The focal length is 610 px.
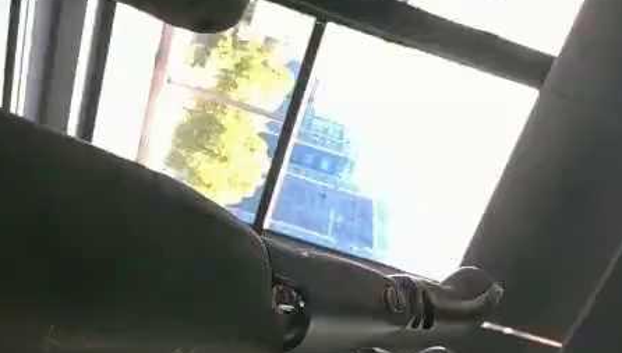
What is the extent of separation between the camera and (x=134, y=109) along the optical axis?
118.58 inches

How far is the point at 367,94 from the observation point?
9.496ft

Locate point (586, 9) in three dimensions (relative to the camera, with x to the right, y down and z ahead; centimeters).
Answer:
(117.6, -71.3, 246.5)

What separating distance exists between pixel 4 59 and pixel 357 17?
6.520 ft

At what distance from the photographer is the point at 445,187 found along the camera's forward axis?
120.24 inches

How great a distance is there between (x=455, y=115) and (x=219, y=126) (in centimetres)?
116.7

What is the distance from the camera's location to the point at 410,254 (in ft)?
10.61

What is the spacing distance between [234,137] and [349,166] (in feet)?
1.95

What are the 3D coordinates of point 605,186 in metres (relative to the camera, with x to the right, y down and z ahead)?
(1.389, 0.046, 2.778)

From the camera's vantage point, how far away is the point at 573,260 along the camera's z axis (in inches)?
116.57

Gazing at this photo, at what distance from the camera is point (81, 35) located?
8.260 ft

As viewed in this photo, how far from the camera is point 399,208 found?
3.13m

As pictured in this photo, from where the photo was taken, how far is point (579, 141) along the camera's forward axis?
106.75 inches

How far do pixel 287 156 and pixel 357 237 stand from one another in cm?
57.7

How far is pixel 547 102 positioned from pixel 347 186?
1.06 metres

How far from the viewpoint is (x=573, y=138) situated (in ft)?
8.88

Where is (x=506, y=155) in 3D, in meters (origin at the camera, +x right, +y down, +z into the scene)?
(0.970, -0.104, 2.939)

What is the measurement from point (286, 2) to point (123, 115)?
1.01 m
